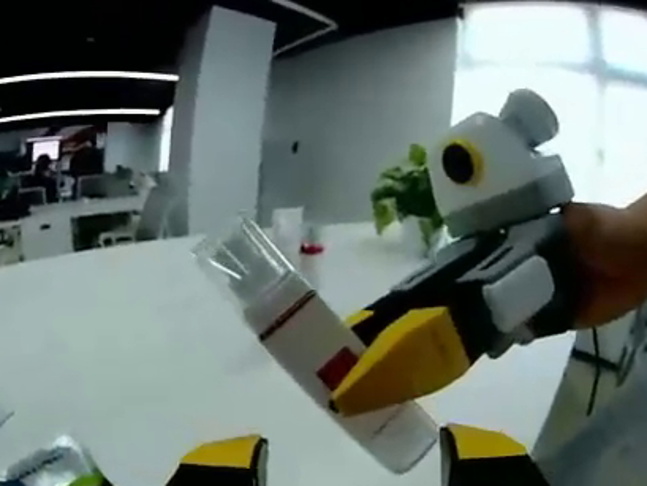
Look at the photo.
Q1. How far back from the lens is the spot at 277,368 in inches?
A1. 15.5 inches.

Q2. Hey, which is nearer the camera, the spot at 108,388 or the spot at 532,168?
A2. The spot at 532,168.

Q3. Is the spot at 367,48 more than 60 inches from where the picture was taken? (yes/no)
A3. Yes.

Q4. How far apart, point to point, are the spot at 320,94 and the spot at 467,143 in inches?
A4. 137.9 inches.

